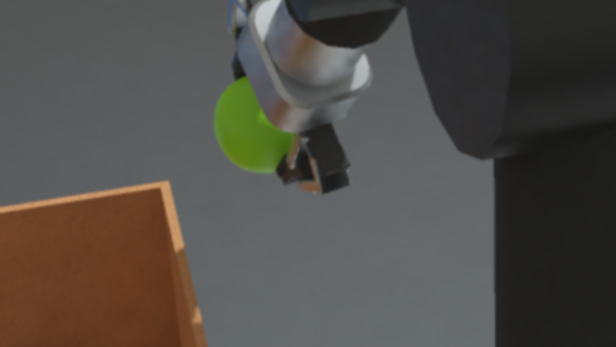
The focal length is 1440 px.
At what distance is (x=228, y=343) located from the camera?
87.69 inches

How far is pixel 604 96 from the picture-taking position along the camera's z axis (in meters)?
0.291

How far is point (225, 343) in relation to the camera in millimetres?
2228

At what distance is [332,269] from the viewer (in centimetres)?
236.7

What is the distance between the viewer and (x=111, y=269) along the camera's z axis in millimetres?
1000

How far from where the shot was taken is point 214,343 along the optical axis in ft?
7.314
